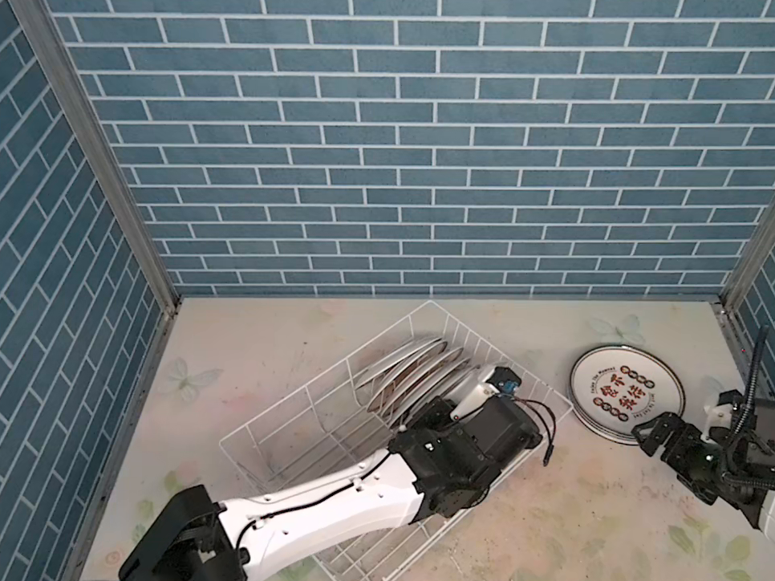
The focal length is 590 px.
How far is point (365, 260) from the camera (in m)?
1.200
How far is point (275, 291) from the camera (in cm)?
126.3
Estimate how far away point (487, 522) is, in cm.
92.9
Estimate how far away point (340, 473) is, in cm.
53.3
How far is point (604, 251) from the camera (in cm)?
118.0
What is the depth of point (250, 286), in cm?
125.6
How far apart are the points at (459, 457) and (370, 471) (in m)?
0.122
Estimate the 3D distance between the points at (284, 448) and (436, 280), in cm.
47.9
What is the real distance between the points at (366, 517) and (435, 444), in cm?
11.0
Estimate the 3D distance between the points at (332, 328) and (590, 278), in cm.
54.7
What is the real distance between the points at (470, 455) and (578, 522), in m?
0.401
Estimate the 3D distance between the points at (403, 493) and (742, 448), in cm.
41.8
